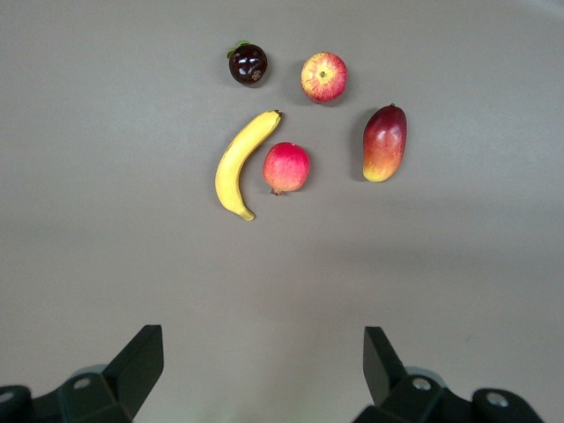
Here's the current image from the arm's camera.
(1) What planar nudge makes the fingers point straight at the banana? (Unit: metres)
Solution: left: 0.026 m / up: 0.172 m
(2) Is the red-and-yellow mango-like fruit at <386, 127> inside 0.7 m of the manipulator's finger tips?
Solution: yes
(3) Determine the lateral and vertical displacement of the end effector required to align it with the apple at <323, 70> in the gripper's frame. (Unit: metres)
Solution: right: 0.067 m / up: 0.243 m
(4) Quick check: fingertips to the banana, along the approach axis, how far? (Unit: metres)
Solution: approx. 0.403 m
(5) Please estimate how far the apple at <323, 70> lies ahead of the gripper tips along its pointing axis. (Unit: metres)
Solution: approx. 0.357 m
